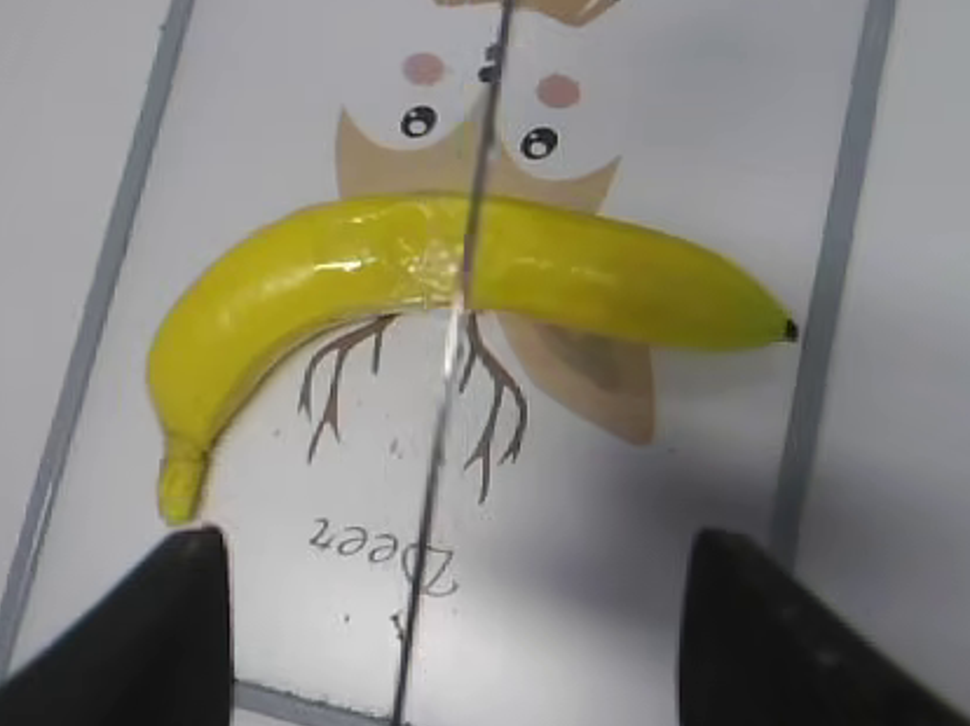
Operator: left/right distance from the fingertips to the banana at column 615, row 275
Report lengths in millimeters.
Robot: From here, 45 mm to the right.
